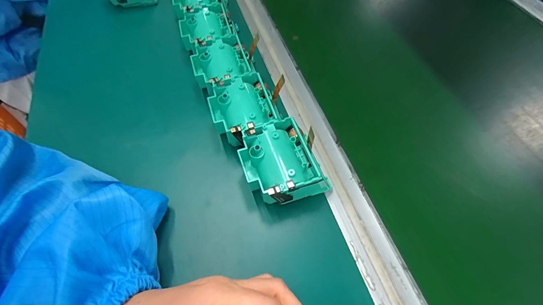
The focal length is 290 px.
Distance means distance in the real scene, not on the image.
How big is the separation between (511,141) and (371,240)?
707 mm

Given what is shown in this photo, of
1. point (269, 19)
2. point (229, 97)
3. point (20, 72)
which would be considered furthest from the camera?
point (20, 72)

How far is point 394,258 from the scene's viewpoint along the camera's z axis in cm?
26.8

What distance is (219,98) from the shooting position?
0.317 m

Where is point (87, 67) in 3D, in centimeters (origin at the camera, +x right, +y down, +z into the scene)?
(-54.7, -25.4, 85.3)

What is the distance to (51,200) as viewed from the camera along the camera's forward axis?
0.223m

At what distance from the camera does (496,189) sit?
76.5 centimetres

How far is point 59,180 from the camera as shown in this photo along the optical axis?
0.753 feet

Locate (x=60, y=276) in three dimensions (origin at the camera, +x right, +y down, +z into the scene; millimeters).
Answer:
(-126, 74, 172)

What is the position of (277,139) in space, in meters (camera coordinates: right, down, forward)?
(0.006, -0.013, 0.287)

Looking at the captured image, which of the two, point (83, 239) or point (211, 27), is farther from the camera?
point (211, 27)

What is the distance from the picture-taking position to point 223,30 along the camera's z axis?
377 mm

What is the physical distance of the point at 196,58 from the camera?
0.355m

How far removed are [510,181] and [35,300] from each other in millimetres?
937

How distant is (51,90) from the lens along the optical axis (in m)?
0.977

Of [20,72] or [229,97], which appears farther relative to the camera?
[20,72]

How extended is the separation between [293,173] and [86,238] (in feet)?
0.538

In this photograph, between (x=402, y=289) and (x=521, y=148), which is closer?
(x=402, y=289)

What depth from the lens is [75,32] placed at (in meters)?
0.733

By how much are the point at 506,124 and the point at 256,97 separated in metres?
0.743

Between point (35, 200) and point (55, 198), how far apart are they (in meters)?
0.013

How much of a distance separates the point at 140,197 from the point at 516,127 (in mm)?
876

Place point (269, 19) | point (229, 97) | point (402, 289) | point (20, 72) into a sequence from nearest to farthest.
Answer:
point (402, 289), point (229, 97), point (269, 19), point (20, 72)
